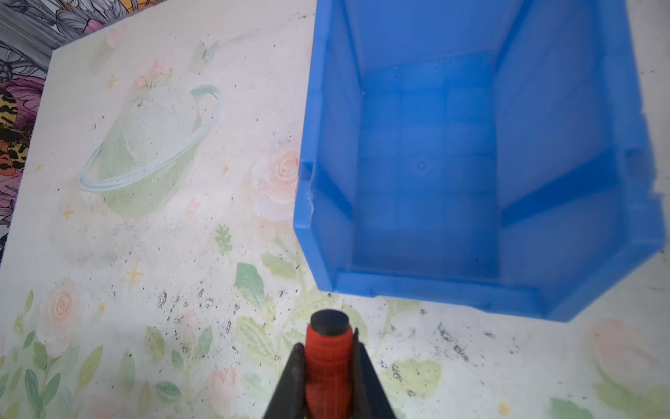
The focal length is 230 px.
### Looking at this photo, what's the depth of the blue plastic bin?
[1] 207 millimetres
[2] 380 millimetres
1

